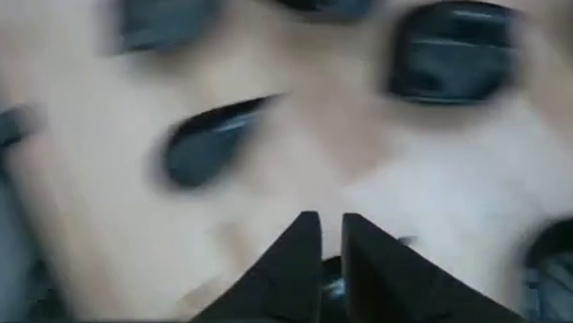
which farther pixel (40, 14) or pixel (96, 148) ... pixel (40, 14)
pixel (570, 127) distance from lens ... 0.289m
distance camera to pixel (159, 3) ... 0.343m
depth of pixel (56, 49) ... 0.370m
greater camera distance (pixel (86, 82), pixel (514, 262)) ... pixel (86, 82)
